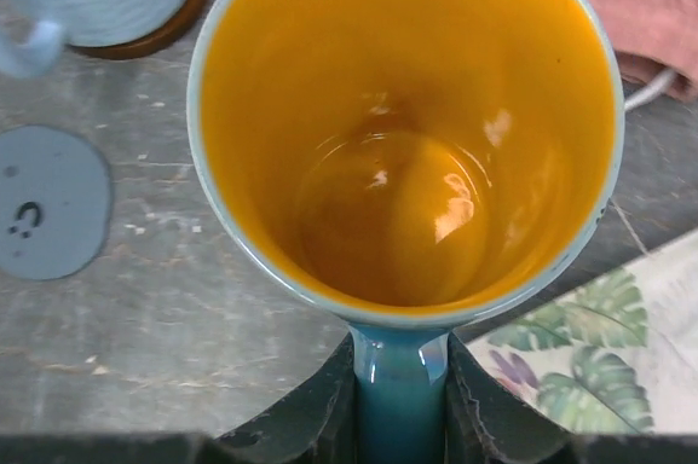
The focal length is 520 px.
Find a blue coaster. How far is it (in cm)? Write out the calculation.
Position in the image: (34, 201)
Opposite edges: (16, 276), (56, 129)
Span in pixels = √((56 - 16)² + (276 - 129)²) = 152 px
Real span ≈ 8.5 cm
Depth = focal length · real span / span in pixels = 520 · 8.5 / 152 = 29.1 cm
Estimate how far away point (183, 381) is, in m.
0.281
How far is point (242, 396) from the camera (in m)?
0.281
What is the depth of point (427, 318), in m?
0.091
